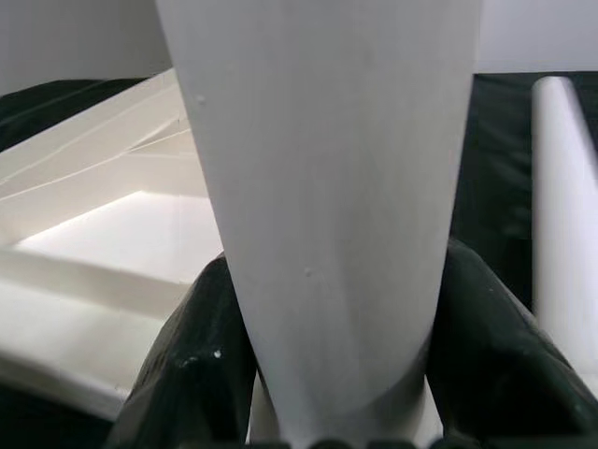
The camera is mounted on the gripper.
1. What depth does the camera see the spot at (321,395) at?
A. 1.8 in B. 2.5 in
B
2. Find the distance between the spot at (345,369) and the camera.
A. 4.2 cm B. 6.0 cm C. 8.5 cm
B
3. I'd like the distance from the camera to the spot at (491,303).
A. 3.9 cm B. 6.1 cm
B
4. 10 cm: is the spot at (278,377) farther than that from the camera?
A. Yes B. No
B
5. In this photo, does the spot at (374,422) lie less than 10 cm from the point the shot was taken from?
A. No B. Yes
B
